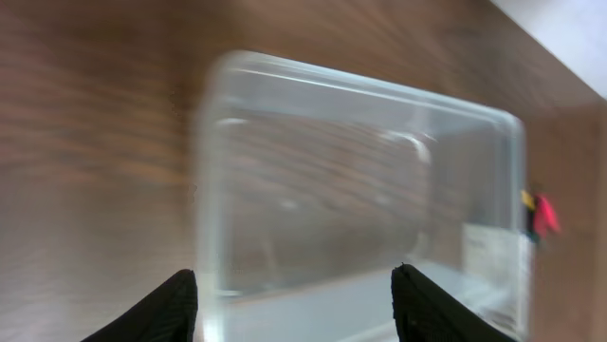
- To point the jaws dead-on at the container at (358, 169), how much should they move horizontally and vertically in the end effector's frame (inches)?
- The gripper should go 2.3 inches to the right and 2.9 inches down.
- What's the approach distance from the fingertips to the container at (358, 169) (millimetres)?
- Still 232 millimetres.
